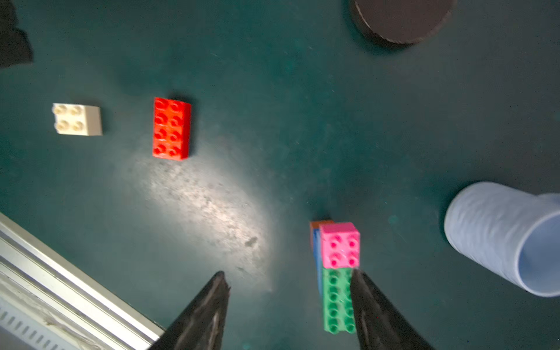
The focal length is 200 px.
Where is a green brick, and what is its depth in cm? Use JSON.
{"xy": [337, 309], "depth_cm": 18.1}
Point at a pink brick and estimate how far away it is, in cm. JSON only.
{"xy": [339, 235], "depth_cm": 17.8}
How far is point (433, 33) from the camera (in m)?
0.228
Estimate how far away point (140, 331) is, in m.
0.296
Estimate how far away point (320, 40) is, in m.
0.243
